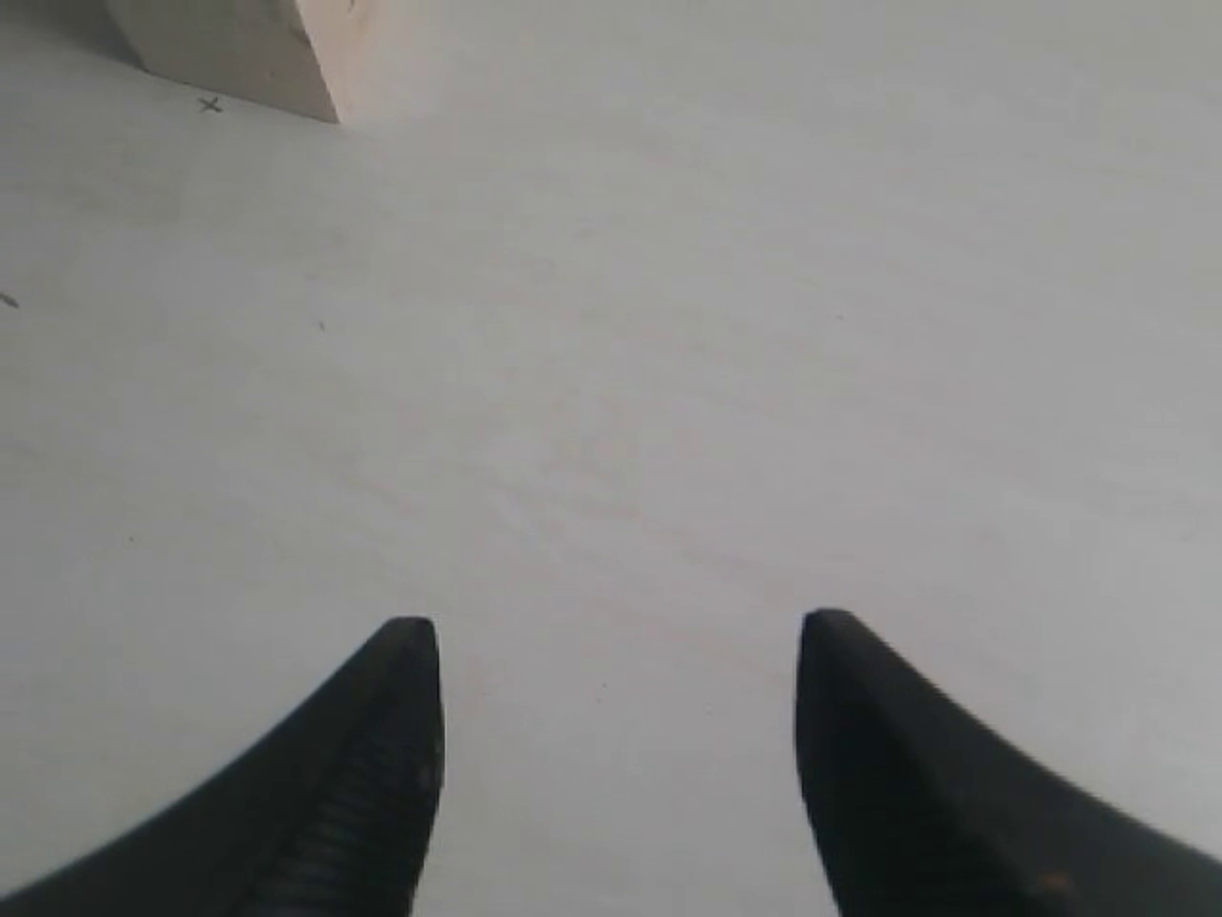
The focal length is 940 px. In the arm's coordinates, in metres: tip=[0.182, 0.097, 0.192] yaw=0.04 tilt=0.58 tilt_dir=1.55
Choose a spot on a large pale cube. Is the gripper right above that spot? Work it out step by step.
Large pale cube: pixel (287, 56)
Spot straight below the gripper: (574, 655)
Offset right in the image ≈ -0.109 m
Offset up in the image ≈ 0.209 m
Image right, in the arm's axes = (cos(yaw), sin(yaw)) = (cos(0.04), sin(0.04)) = (0.999, 0.040)
Image up, in the arm's axes = (-sin(yaw), cos(yaw)) = (-0.040, 0.999)
Move = offset right * image right + offset up * image up = -0.109 * (0.999, 0.040) + 0.209 * (-0.040, 0.999) = (-0.117, 0.204) m
Target = tip + move = (0.182, 0.097) + (-0.117, 0.204) = (0.065, 0.301) m
Distance to move = sqrt((-0.117)^2 + 0.204^2) = 0.235 m
Lined up (within 0.02 m)? 0.235 >= 0.02, so no
